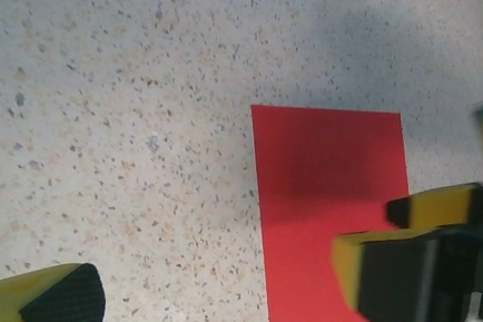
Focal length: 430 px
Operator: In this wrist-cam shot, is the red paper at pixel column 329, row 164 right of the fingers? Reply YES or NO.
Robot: YES
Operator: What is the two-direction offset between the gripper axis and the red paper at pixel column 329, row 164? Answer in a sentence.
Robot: It's 1.7 cm right and 10.5 cm down in the gripper's frame.
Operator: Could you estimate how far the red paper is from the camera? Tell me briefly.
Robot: Roughly 33.6 cm from the viewpoint.
